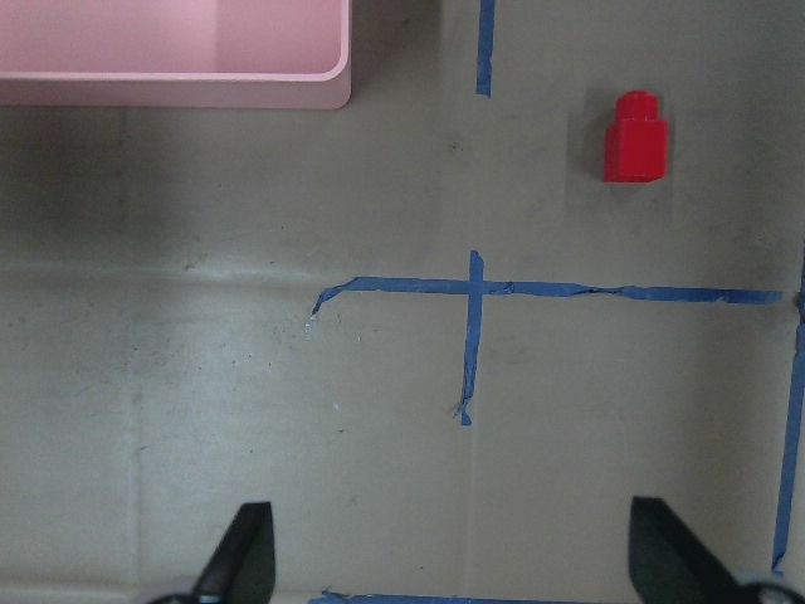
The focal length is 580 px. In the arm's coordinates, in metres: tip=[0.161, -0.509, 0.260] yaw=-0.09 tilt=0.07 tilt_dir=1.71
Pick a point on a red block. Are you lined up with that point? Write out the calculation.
Red block: pixel (635, 157)
Going straight down, the gripper lands at: (429, 372)
Offset right in the picture ≈ 0.137 m
Offset up in the picture ≈ 0.145 m
Picture right, in the arm's axes = (cos(yaw), sin(yaw)) = (cos(-0.09), sin(-0.09)) = (0.996, -0.090)
Picture up, in the arm's axes = (-sin(yaw), cos(yaw)) = (0.090, 0.996)
Move = offset right × picture right + offset up × picture up = 0.137 × (0.996, -0.090) + 0.145 × (0.090, 0.996) = (0.150, 0.132) m
Target = tip + move = (0.161, -0.509) + (0.150, 0.132) = (0.311, -0.377) m
Distance to move = √(0.150² + 0.132²) = 0.200 m
Lined up (within 0.02 m)? 0.200 ≥ 0.02, so no
